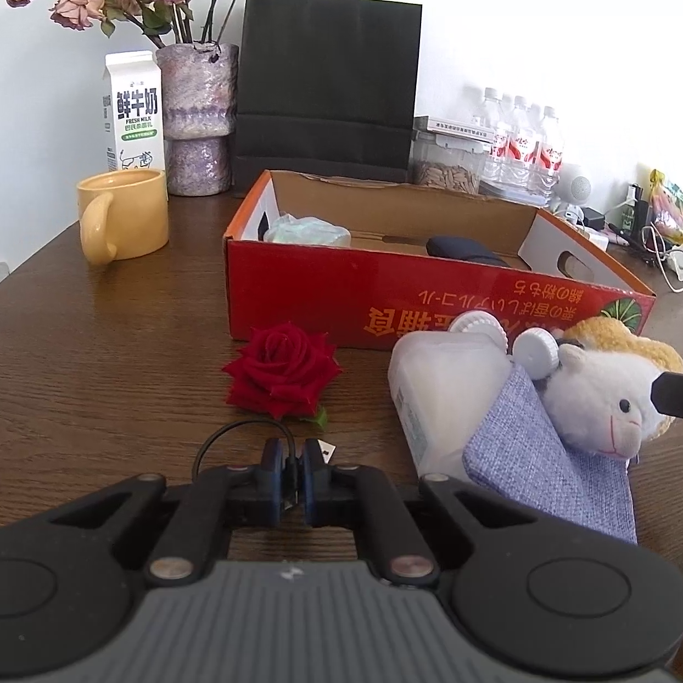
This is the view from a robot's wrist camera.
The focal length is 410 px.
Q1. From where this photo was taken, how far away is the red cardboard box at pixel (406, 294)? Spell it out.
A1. Nine inches.

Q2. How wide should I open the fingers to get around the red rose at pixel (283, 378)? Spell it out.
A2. Two inches.

